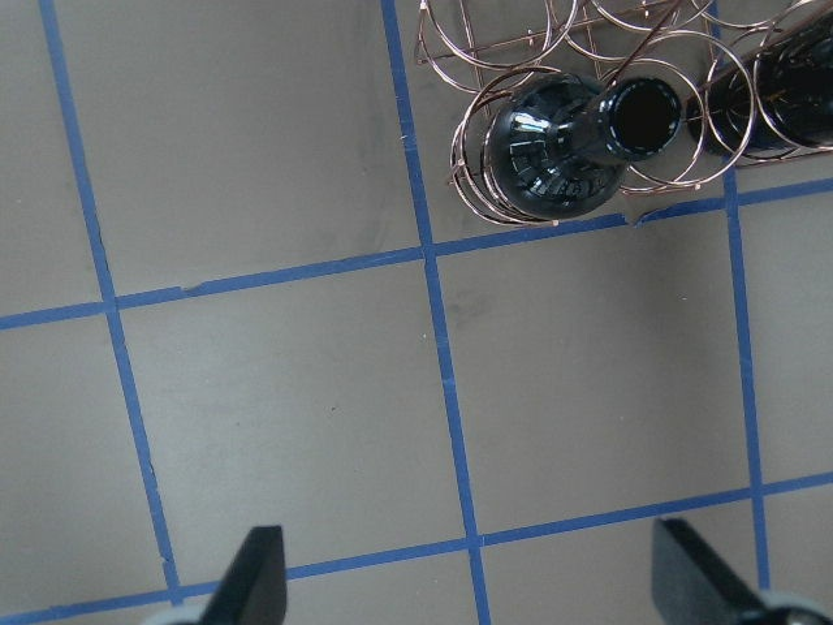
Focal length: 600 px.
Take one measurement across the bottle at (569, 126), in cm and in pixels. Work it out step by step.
Actual span ~ 6.6 cm
Edges: (530, 83), (621, 182)
Apparent span = sqrt((621 - 530)**2 + (182 - 83)**2) = 134 px
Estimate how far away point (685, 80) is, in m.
0.435
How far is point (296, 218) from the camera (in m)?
0.452
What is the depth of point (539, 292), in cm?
46.7
